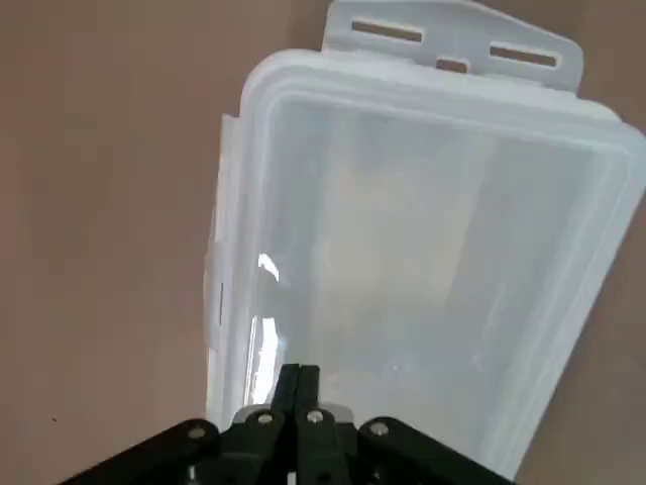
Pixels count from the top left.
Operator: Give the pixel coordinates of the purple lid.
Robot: I'd need a view that shows the purple lid, and this one doesn't.
Operator: Need to know if the spot at (178, 407) is further from the camera than the spot at (129, 211). Answer yes or no.
Robot: yes
Operator: The spot at (46, 195) to the spot at (57, 377), how far? Report lengths in mm. Tell me briefly.
Robot: Close to 163 mm.
Operator: Where along the depth axis is the lid at (423, 253), counting from the camera? Report lengths in mm. Tell me briefly.
Robot: Estimated at 253 mm.
